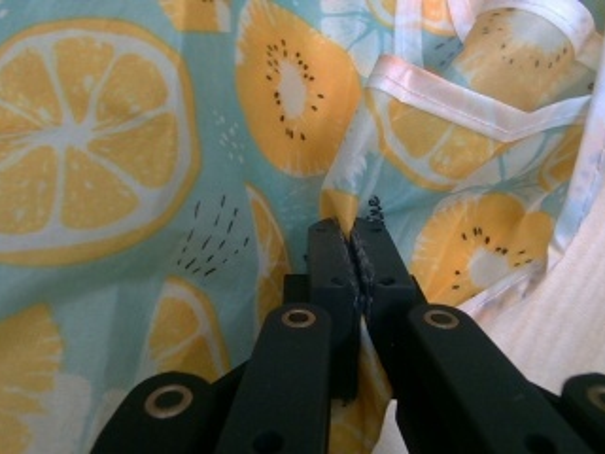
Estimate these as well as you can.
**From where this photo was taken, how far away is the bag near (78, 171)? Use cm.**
Roughly 11 centimeters.

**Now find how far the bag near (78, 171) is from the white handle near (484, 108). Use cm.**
Roughly 11 centimeters.

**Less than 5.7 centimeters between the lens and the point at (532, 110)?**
No.

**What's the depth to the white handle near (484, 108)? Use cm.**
Roughly 12 centimeters.

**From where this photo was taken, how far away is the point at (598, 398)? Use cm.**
Roughly 6 centimeters.

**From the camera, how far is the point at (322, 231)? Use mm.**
Roughly 100 millimeters.

